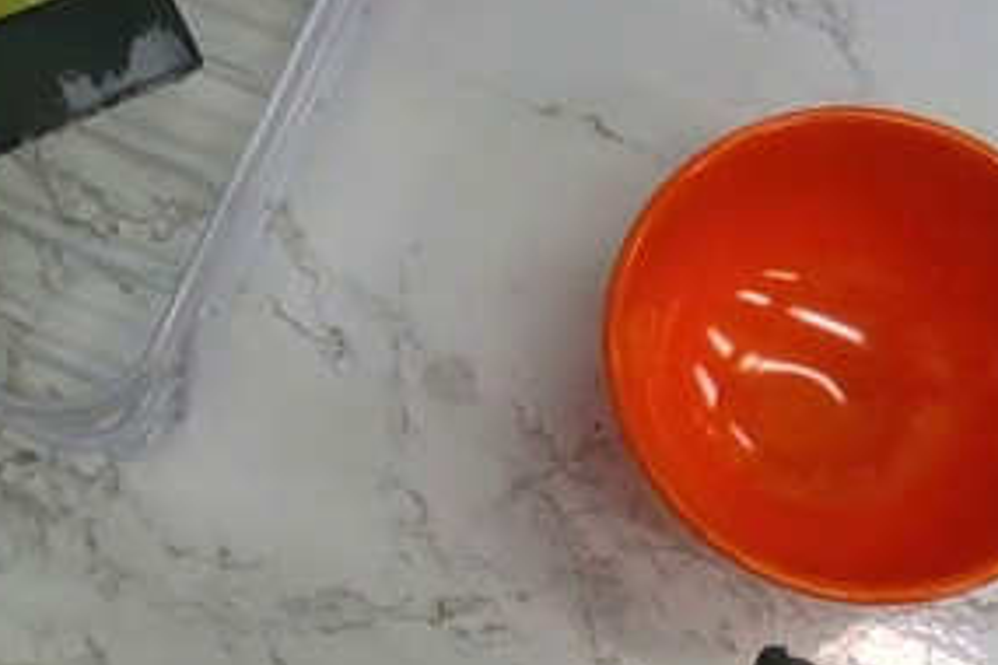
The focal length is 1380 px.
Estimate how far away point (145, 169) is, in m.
0.364
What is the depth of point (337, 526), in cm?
34.3
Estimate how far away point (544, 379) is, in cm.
35.1
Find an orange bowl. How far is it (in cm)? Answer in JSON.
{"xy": [870, 358], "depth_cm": 32.8}
